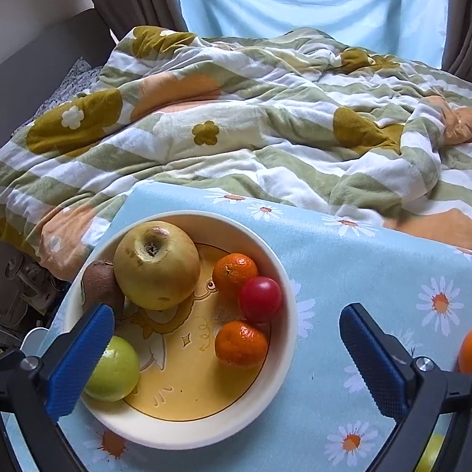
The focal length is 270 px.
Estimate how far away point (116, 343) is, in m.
0.180
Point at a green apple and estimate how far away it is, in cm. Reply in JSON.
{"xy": [114, 376], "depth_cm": 16.0}
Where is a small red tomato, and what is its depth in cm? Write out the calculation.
Position in the image: (259, 295)
Edges: (260, 276), (260, 322)
Size in the image = 322 - 276 = 46 px
True size ≈ 3.2 cm
Depth = focal length * true size / size in the image = 270 * 3.2 / 46 = 18.8 cm
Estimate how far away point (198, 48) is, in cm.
68.0
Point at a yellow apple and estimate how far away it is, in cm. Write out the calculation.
Position in the image: (156, 258)
Edges: (142, 223), (170, 307)
Size in the image = sqrt((170 - 142)^2 + (307 - 223)^2) = 89 px
True size ≈ 6.8 cm
Depth = focal length * true size / size in the image = 270 * 6.8 / 89 = 20.6 cm
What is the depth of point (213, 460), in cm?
15.3
